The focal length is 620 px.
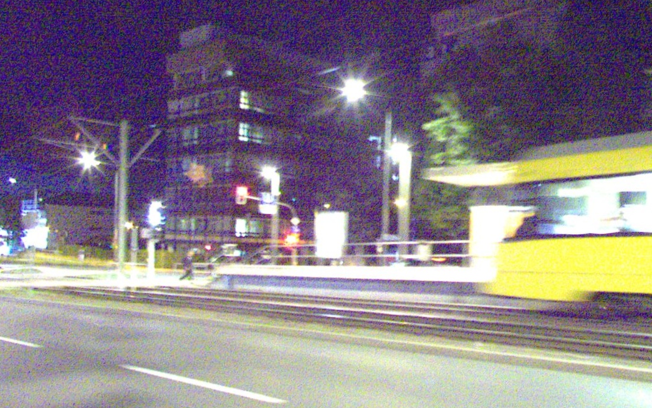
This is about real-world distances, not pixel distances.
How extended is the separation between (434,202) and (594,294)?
104 ft

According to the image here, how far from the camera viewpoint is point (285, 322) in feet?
44.8

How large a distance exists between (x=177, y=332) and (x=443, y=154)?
31.6m

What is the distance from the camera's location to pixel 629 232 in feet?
42.5

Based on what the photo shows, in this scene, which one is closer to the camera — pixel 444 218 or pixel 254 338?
pixel 254 338

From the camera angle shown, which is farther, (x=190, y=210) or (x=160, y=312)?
(x=190, y=210)

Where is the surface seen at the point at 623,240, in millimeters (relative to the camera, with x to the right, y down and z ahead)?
(5714, 665, 11347)

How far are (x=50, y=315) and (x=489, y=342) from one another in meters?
11.2

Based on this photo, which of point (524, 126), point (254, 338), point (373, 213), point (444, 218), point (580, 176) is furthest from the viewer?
point (373, 213)

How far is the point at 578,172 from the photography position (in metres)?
12.2

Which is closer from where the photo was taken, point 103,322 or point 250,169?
point 103,322

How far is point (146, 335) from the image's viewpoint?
11.5 metres

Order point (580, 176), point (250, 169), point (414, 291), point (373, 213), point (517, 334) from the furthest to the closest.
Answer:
point (250, 169), point (373, 213), point (414, 291), point (580, 176), point (517, 334)

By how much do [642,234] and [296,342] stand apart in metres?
6.69

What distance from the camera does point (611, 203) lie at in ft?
45.2

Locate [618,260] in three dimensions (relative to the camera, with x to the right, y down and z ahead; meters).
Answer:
(5.65, 1.04, 11.37)

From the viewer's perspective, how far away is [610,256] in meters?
11.5

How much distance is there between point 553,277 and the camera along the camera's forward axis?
1246cm

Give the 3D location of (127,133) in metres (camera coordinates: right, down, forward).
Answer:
(-8.51, -2.94, 28.74)

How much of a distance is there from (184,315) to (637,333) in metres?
10.0

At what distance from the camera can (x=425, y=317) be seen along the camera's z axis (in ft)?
48.4

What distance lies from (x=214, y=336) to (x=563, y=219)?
724cm

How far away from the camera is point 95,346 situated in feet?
34.4
